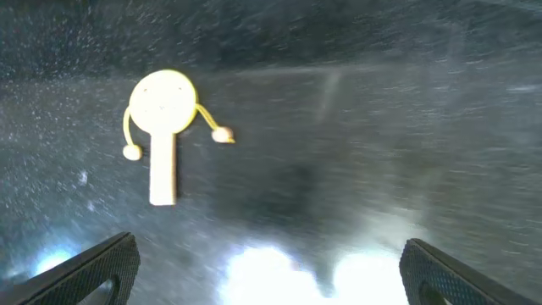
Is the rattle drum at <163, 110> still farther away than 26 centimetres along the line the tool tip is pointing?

No

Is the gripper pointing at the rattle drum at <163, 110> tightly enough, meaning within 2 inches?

No

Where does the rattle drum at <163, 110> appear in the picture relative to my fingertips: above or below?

Above

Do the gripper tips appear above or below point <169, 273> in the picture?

Above

